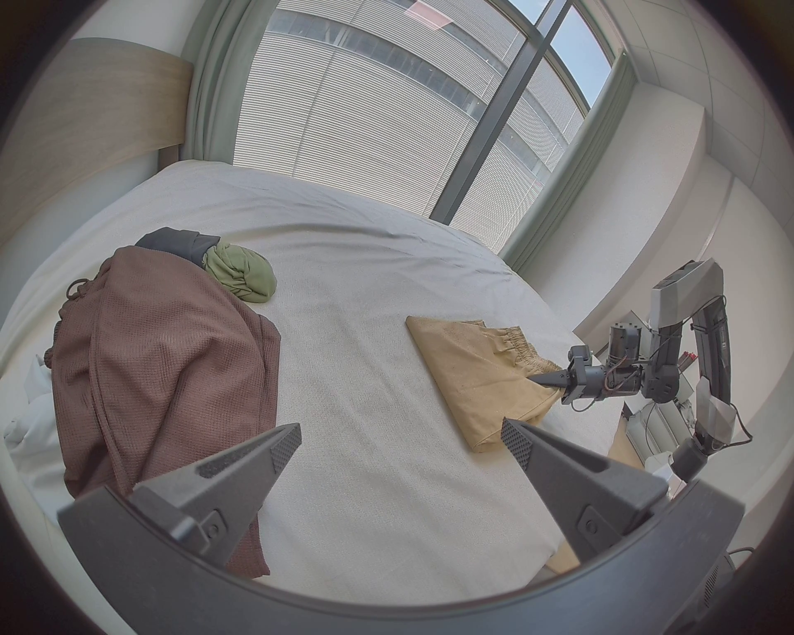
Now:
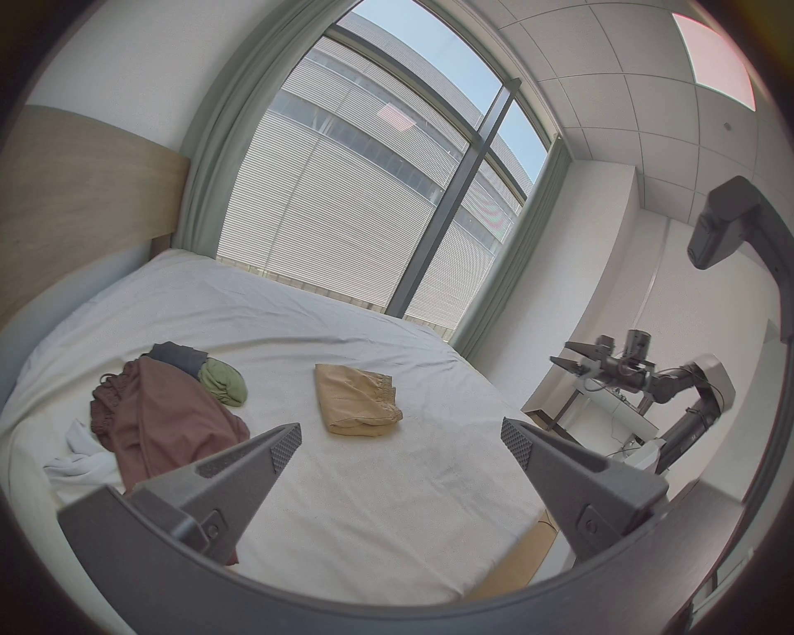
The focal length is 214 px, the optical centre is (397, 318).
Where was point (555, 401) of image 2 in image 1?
[596, 336]
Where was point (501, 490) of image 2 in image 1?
[580, 420]
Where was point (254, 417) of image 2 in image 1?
[286, 315]
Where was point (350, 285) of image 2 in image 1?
[390, 186]
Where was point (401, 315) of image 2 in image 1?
[447, 222]
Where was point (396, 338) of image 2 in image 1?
[448, 241]
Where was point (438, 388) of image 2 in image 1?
[502, 297]
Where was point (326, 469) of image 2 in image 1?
[396, 387]
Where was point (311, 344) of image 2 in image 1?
[355, 234]
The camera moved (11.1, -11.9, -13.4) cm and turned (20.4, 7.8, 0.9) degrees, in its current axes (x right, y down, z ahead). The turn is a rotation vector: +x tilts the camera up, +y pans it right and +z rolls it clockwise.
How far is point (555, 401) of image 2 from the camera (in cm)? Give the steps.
Same point in image 1: (596, 336)
Lens distortion: too large to triangulate
Depth ≈ 202.6 cm
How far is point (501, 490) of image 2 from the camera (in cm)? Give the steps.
Same point in image 1: (580, 420)
Lens distortion: too large to triangulate
Depth ≈ 48.6 cm
